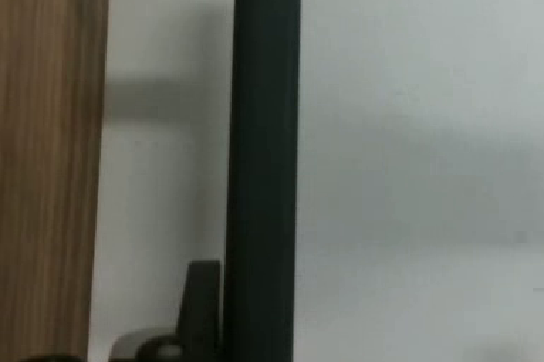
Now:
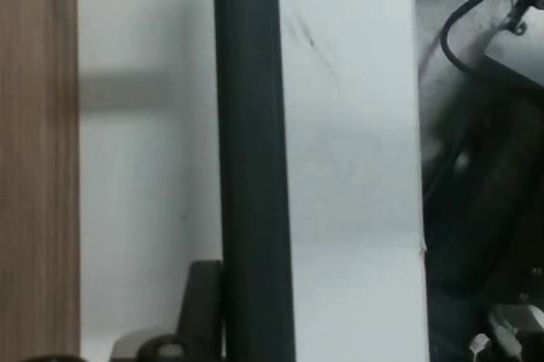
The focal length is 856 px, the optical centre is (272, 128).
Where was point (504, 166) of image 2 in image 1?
out of view
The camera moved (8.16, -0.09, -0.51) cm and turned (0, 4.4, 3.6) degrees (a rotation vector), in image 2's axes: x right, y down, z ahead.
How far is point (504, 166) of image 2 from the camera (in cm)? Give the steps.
Match in image 1: out of view, so can't triangulate
Depth: about 68.5 cm
